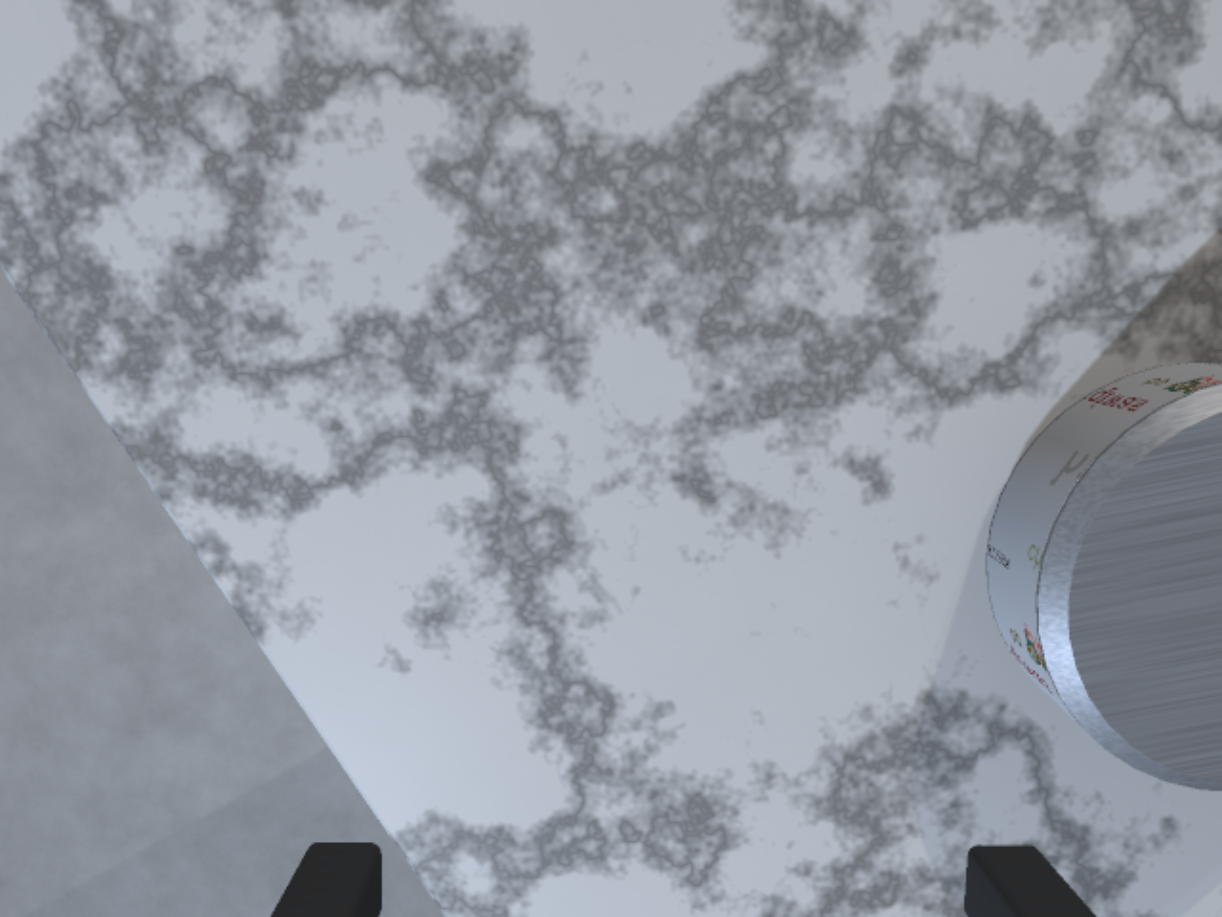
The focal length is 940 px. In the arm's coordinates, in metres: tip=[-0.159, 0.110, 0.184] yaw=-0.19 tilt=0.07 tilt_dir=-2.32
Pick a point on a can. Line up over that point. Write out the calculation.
Can: at (1123, 568)
Going straight down, the gripper lands at: (648, 564)
Error right in the image ≈ 0.089 m
Error up in the image ≈ 0.012 m
Image right, in the arm's axes = (cos(yaw), sin(yaw)) = (cos(-0.19), sin(-0.19)) = (0.982, -0.189)
Image up, in the arm's axes = (-sin(yaw), cos(yaw)) = (0.189, 0.982)
Move = error right · image right + error up · image up = 0.089 · (0.982, -0.189) + 0.012 · (0.189, 0.982) = (0.090, -0.005) m
Target = tip + move = (-0.159, 0.110) + (0.090, -0.005) = (-0.069, 0.105) m
Length of the move = √(0.090² + (-0.005)²) = 0.090 m
Already lined up (within 0.02 m)? 0.090 ≥ 0.02, so no
